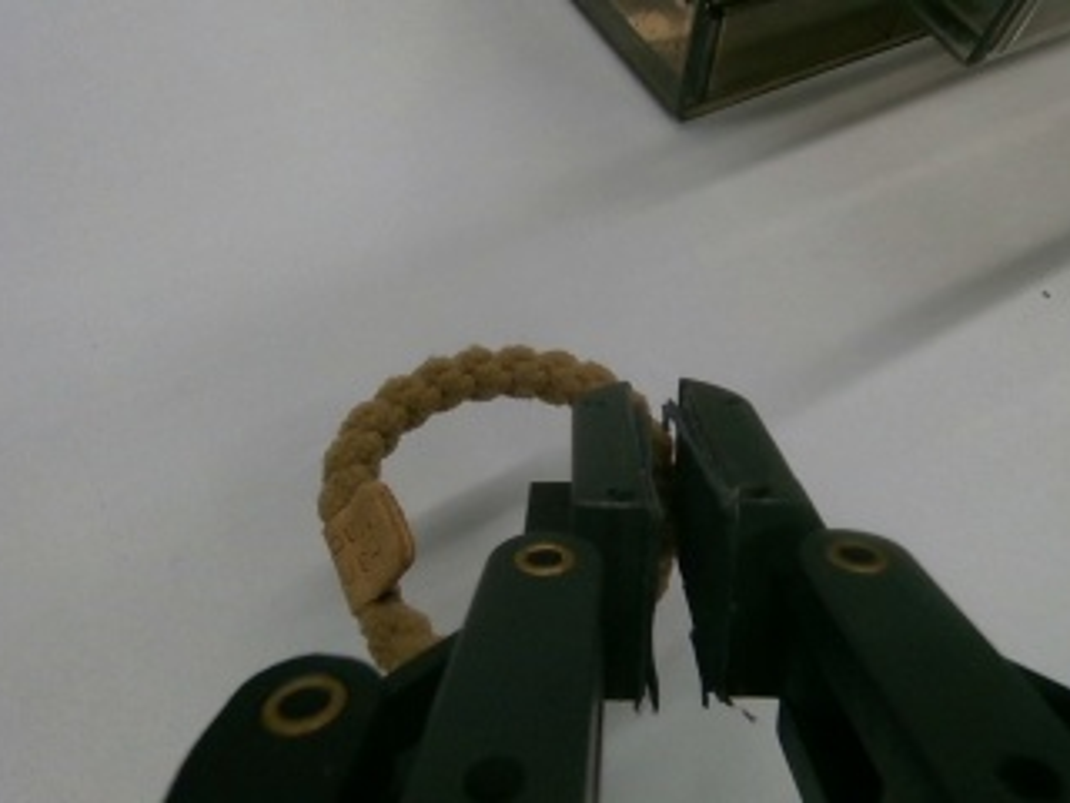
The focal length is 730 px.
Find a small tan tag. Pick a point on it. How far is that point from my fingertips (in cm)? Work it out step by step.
Where the fingertips would meet: at (644, 443), depth ~ 11.2 cm
Small tan tag: at (369, 530), depth ~ 9.1 cm
Forward = object depth - fingertip depth = 9.1 - 11.2 = -2.1 cm
Right of the fingertips ~ -3.7 cm
Down from the fingertips ~ 1.0 cm
Total distance = sqrt(forward**2 + right**2 + down**2) = sqrt((-2.1)**2 + (-3.7)**2 + 1.0**2) = 4.4 cm
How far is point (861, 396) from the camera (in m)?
0.169
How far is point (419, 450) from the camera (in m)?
0.156
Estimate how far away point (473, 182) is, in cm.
19.6
